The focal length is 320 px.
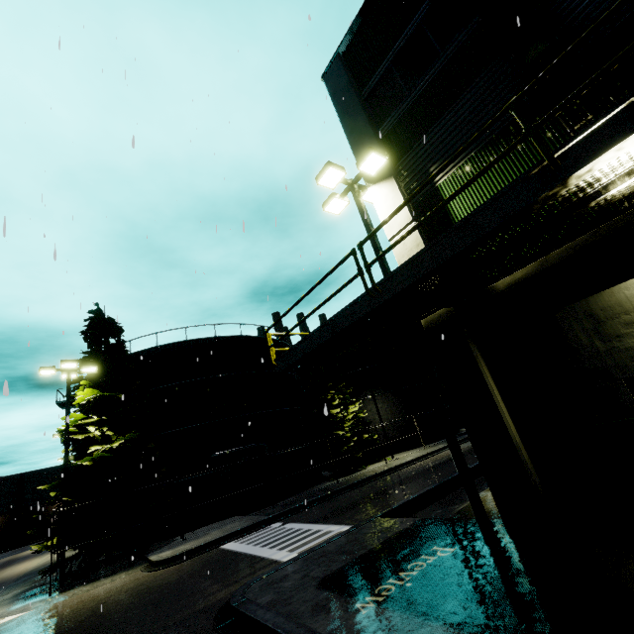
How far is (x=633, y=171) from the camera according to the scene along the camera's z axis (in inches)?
168

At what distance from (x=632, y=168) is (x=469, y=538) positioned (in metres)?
7.47

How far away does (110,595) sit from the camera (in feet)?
36.6

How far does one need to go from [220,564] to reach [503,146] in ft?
50.1

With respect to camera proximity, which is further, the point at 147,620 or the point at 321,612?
the point at 147,620

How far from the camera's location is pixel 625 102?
315cm

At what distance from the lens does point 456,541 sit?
277 inches

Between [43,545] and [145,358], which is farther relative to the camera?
[145,358]

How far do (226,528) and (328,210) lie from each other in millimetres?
16251

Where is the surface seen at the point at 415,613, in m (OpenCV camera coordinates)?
(1.51, 4.55, 4.86)

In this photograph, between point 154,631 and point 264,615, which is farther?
point 154,631

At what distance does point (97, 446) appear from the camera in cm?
1669

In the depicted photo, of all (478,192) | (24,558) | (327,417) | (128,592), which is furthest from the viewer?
(24,558)

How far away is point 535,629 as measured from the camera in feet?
12.8

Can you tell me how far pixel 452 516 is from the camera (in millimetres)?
9875

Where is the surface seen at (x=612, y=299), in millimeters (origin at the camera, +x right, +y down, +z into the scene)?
(5076, -298, 5441)

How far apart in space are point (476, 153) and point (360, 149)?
394 centimetres

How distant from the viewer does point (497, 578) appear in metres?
5.20

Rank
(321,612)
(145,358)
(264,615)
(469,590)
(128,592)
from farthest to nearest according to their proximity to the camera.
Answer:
(145,358)
(128,592)
(264,615)
(321,612)
(469,590)

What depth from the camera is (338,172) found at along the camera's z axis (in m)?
9.22

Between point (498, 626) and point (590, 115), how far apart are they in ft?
26.5

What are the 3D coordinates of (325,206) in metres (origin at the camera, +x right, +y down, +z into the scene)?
(0.28, -3.63, 10.42)

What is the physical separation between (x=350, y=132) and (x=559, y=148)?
326 inches
